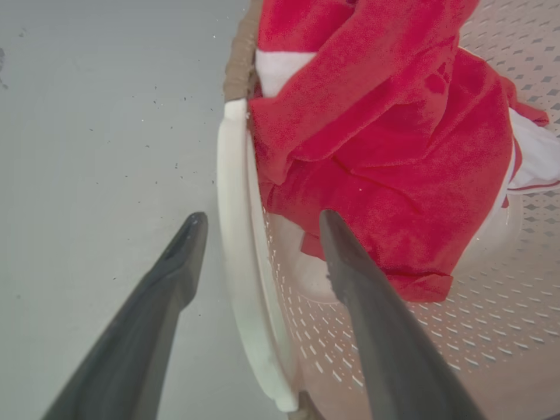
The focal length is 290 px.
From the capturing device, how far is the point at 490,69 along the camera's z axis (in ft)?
0.700

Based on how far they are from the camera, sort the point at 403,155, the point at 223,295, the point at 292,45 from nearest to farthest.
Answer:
the point at 292,45 → the point at 403,155 → the point at 223,295

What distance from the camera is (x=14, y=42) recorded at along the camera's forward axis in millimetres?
258

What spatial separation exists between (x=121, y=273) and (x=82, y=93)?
0.180 metres

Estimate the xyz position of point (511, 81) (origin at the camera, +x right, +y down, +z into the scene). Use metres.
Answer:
(0.205, -0.114, 0.248)

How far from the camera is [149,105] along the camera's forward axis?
0.887 ft

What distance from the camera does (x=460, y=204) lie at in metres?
0.235

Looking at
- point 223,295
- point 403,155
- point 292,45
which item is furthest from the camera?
point 223,295

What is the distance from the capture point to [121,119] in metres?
0.270

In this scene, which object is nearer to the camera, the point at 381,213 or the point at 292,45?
the point at 292,45

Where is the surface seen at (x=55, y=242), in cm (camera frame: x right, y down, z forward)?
(-22.1, 3.3, 27.2)

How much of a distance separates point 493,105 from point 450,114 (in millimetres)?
33

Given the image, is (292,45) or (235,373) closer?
(292,45)

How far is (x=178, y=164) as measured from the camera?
0.275 m

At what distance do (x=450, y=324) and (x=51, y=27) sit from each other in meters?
0.456

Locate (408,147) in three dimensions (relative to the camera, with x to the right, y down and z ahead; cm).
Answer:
(10.1, -4.9, 22.5)

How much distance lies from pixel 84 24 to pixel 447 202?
373 mm

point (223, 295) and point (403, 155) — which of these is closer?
point (403, 155)

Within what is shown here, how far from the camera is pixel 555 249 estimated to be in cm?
27.0

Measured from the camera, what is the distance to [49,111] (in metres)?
0.265

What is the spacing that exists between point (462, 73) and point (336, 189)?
13.2 cm

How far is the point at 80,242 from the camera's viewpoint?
10.73 inches

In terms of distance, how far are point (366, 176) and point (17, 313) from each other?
360 mm
